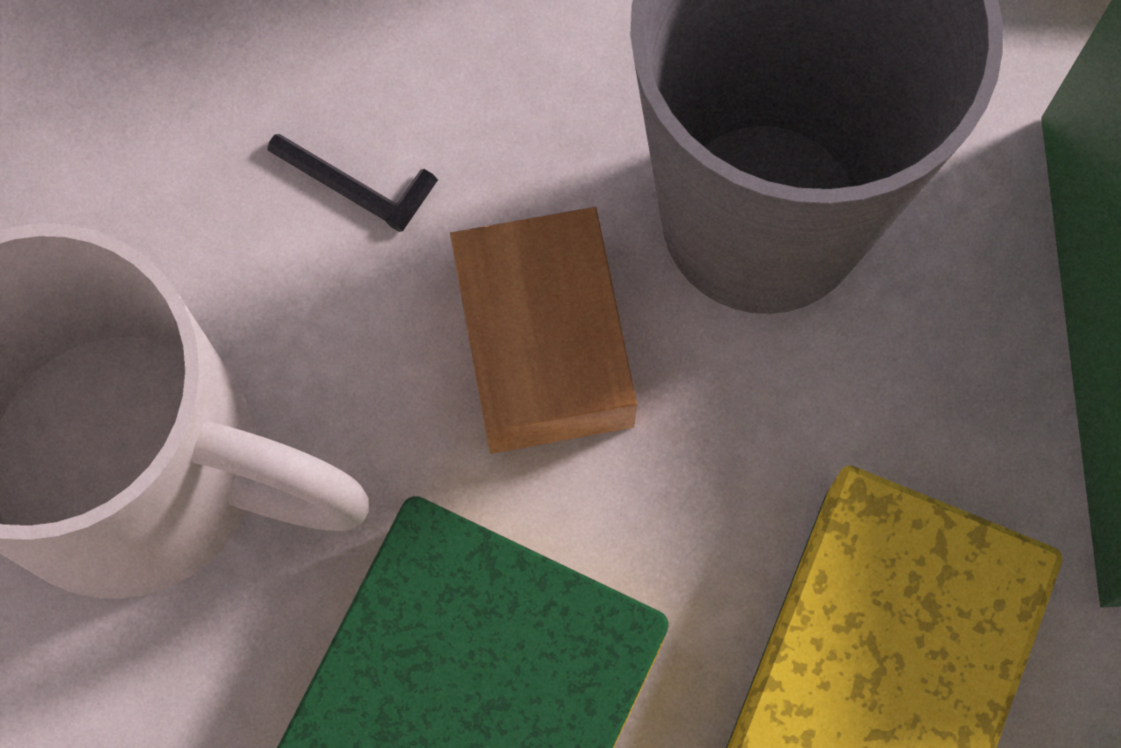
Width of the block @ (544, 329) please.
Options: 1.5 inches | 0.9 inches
1.5 inches
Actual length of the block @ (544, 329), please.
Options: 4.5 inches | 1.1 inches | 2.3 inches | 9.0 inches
2.3 inches
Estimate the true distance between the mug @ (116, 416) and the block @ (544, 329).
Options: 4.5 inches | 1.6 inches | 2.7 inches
4.5 inches
